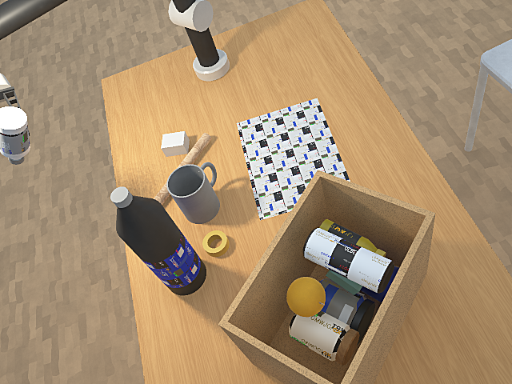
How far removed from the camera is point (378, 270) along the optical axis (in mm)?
713

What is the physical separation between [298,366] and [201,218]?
48.1cm

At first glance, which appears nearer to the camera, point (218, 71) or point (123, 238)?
point (123, 238)

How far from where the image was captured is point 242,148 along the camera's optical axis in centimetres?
117.5

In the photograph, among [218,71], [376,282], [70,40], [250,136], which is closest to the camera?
[376,282]

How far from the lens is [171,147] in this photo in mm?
1185

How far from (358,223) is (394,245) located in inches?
2.90

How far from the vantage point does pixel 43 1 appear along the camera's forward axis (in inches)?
39.91

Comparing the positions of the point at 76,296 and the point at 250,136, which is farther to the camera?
the point at 76,296

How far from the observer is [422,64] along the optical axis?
7.201 ft

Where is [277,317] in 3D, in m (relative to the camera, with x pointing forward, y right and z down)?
(0.876, 0.038, 0.224)

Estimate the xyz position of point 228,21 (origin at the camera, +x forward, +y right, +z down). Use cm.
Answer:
(269.3, -15.2, -94.1)

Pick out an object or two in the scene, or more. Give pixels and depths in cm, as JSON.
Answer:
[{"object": "bottle", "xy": [14, 134], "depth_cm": 90.4}]

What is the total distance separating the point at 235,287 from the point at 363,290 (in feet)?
0.841

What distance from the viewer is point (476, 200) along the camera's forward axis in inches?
69.74

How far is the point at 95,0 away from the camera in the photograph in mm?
3128

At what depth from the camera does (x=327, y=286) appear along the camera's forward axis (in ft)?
2.763

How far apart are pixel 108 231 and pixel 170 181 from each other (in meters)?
1.144
